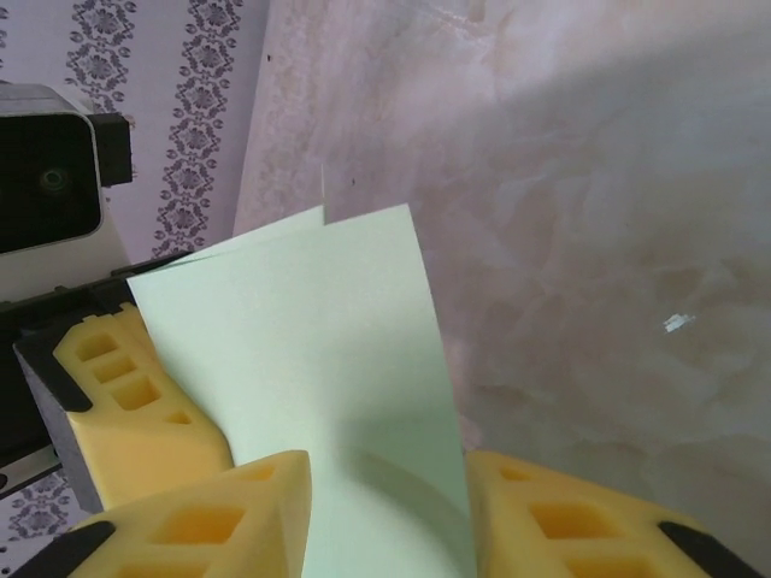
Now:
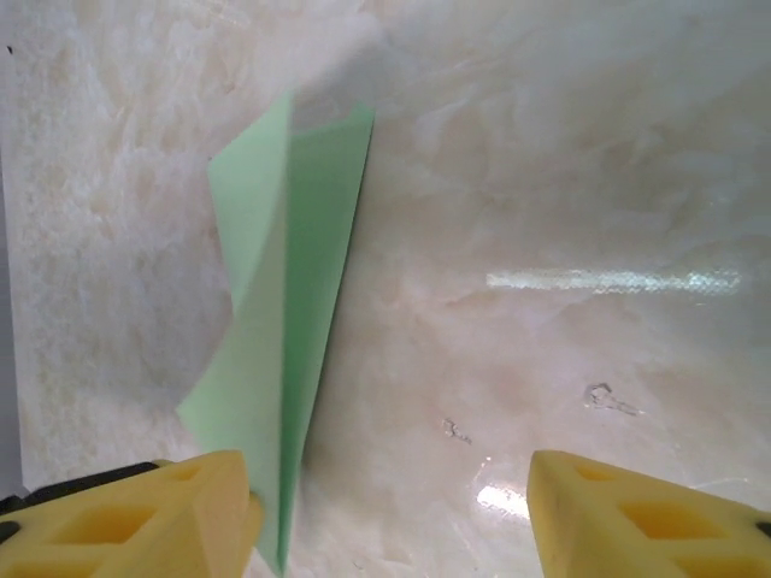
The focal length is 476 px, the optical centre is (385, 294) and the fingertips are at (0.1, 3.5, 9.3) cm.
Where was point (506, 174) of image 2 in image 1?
[562, 268]
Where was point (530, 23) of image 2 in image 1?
[623, 102]
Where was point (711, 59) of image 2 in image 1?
out of view
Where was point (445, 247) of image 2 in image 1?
[493, 328]
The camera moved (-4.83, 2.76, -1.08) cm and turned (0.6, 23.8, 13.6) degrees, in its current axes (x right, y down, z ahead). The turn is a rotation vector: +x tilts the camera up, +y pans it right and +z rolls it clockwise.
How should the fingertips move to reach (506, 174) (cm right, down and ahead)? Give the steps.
Same point in image 1: (562, 268)
Lens distortion: small
Without the rotation = (562, 268) rotated by (-0.6, -23.8, -13.6) degrees = (349, 259)
Parallax in x = 349 − 506 = -157 px
Pixels from centre = 349 − 385 = -36 px
Depth = (focal length × move right − pixels from centre × move ahead) ÷ parallax = (476 × (-4.83) − (-36) × (-1.08)) ÷ (-157) = (-2299.08 − 38.88) ÷ (-157) = -2337.96 ÷ (-157) = 14.9 cm
Right of the camera = (x − centre x) × depth ÷ focal length = (506 − 385) × 14.9 ÷ 476 = 3.8 cm
Down from the camera = (y − centre y) × depth ÷ focal length = (174 − 294) × 14.9 ÷ 476 = -3.8 cm
From the fingertips = (right, down, depth) − fingertips = (3.8, -3.8, 14.9) − (0.1, 3.5, 9.3) = (3.7, -7.3, 5.6) cm
Between the fingers? no
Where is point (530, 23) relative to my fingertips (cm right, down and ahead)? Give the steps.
Same point in image 1: (623, 102)
Lens distortion: small
Without the rotation = (623, 102) rotated by (-0.6, -23.8, -13.6) degrees = (364, 101)
Parallax in x = 364 − 530 = -166 px
Pixels from centre = 364 − 385 = -21 px
Depth = (focal length × move right − pixels from centre × move ahead) ÷ parallax = (476 × (-4.83) − (-21) × (-1.08)) ÷ (-166) = (-2299.08 − 22.68) ÷ (-166) = -2321.76 ÷ (-166) = 14.0 cm
Right of the camera = (x − centre x) × depth ÷ focal length = (530 − 385) × 14.0 ÷ 476 = 4.3 cm
Down from the camera = (y − centre y) × depth ÷ focal length = (23 − 294) × 14.0 ÷ 476 = -8.0 cm
From the fingertips = (right, down, depth) − fingertips = (4.3, -8.0, 14.0) − (0.1, 3.5, 9.3) = (4.2, -11.5, 4.7) cm
Between the fingers? no
